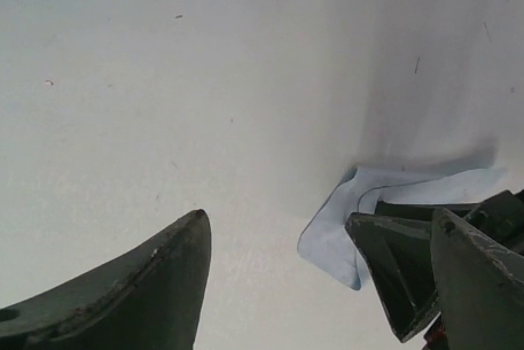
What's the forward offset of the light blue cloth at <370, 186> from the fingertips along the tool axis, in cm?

Close to 10.9 cm.

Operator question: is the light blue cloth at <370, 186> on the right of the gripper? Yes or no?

Yes.

